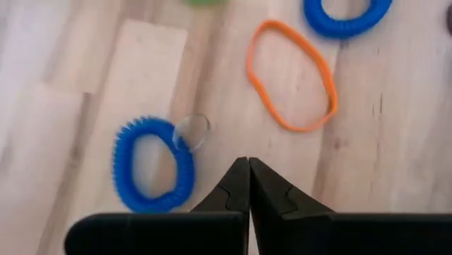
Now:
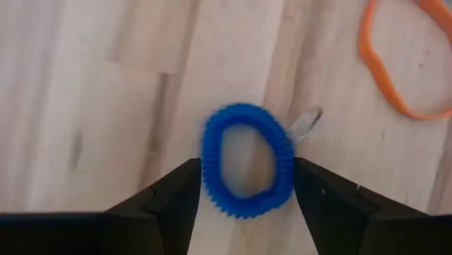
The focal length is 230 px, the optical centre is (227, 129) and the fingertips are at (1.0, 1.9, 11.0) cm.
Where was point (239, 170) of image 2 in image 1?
[148, 173]
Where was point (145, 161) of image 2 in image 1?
[66, 165]
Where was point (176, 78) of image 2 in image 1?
[96, 97]
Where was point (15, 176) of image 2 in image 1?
out of view
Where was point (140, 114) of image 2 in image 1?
[64, 126]
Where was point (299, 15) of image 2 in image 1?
[198, 48]
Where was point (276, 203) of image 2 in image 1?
[178, 202]
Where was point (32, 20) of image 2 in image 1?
out of view
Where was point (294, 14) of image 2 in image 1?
[194, 45]
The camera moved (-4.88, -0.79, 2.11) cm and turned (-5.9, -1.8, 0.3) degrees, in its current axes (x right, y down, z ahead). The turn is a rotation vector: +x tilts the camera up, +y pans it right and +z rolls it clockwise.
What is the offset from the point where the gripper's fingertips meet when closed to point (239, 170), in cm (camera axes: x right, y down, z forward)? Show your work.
Match in image 1: (148, 173)
Lens distortion: small
Corrected for the turn = (148, 173) rotated by (5.9, 1.8, -0.3) degrees = (157, 149)
Disparity in x = 157 − 239 = -82 px
Pixels from centre = 157 − 227 = -70 px
Depth = (focal length × move right − pixels from centre × move ahead) ÷ disparity = (230 × (-4.88) − (-70) × 2.11) ÷ (-82) = (-1122.4 − (-147.7)) ÷ (-82) = -974.7 ÷ (-82) = 11.9 cm
Right of the camera = (x − centre x) × depth ÷ focal length = (239 − 227) × 11.9 ÷ 230 = 0.6 cm
Down from the camera = (y − centre y) × depth ÷ focal length = (170 − 129) × 11.9 ÷ 230 = 2.1 cm
Offset = (right, down, depth) − fingertips = (0.6, 2.1, 11.9) − (1.0, 1.9, 11.0) = (-0.4, 0.2, 0.9) cm
Would the fingertips close on that exact spot? maybe
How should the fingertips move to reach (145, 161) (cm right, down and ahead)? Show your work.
Match in image 1: (66, 165)
Lens distortion: small
Corrected for the turn = (66, 165) rotated by (5.9, 1.8, -0.3) degrees = (78, 141)
Disparity in x = 78 − 145 = -67 px
Pixels from centre = 78 − 227 = -149 px
Depth = (focal length × move right − pixels from centre × move ahead) ÷ disparity = (230 × (-4.88) − (-149) × 2.11) ÷ (-67) = (-1122.4 − (-314.39)) ÷ (-67) = -808.01 ÷ (-67) = 12.1 cm
Right of the camera = (x − centre x) × depth ÷ focal length = (145 − 227) × 12.1 ÷ 230 = -4.3 cm
Down from the camera = (y − centre y) × depth ÷ focal length = (161 − 129) × 12.1 ÷ 230 = 1.7 cm
Offset = (right, down, depth) − fingertips = (-4.3, 1.7, 12.1) − (1.0, 1.9, 11.0) = (-5.3, -0.2, 1.1) cm
Would the fingertips close on that exact spot? no
